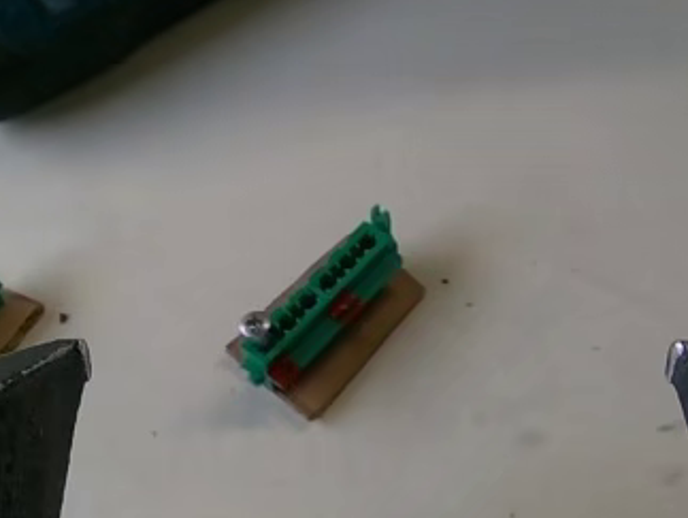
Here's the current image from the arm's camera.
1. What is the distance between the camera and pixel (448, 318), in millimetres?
Estimated at 202mm.
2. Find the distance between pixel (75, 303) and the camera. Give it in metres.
0.212m.
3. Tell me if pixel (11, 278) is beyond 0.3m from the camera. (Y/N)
N
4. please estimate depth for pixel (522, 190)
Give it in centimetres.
I'd estimate 22.2cm.
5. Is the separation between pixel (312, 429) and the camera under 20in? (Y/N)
Y
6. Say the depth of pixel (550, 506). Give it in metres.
0.173m, roughly.
